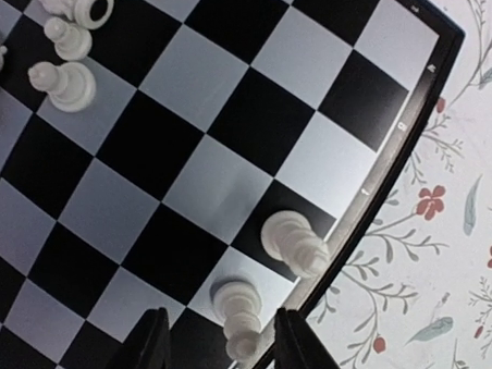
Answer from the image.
<question>How much lateral travel brings the tool tip in line with the white pawn at pixel <75, 98>? (Unit: inches) Round it. Spell it out.</question>
<answer>two inches to the left</answer>
<question>Is the chessboard at pixel <271, 71> on the left or right of the gripper as seen in the photo?</question>
<answer>right</answer>
<question>For this image, determine the depth of the white pawn at pixel <75, 98>. (Unit: inches) Round it. Spell it out.</question>
<answer>five inches</answer>
